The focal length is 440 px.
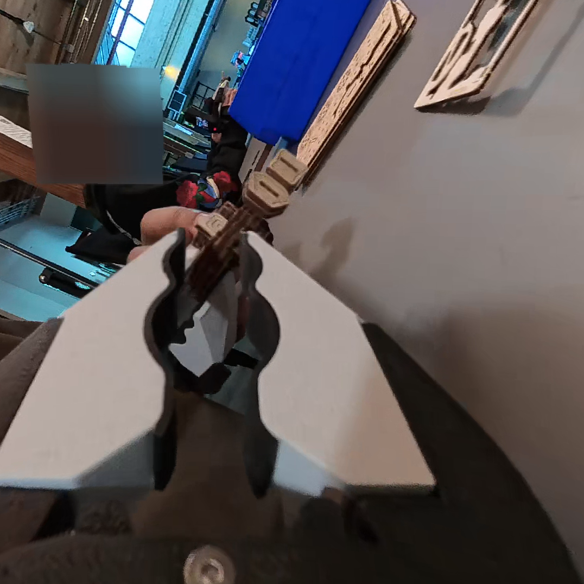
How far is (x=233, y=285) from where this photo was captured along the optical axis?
0.175m

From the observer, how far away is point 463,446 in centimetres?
7.6

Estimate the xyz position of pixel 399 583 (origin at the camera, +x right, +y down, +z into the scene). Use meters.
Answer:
(0.011, 0.033, 0.054)

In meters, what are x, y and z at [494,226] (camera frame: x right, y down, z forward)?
(0.070, -0.025, 0.176)

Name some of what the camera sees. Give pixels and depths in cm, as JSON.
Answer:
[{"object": "table", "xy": [538, 259], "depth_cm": 15.2}, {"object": "blue bin", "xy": [313, 5], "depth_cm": 52.4}]

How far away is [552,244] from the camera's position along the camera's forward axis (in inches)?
5.87

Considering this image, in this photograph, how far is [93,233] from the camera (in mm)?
1333

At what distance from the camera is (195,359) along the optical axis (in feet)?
0.740

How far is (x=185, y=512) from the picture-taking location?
0.837 ft

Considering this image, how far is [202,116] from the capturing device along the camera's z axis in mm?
1241

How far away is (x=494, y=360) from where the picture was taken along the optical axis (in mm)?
150
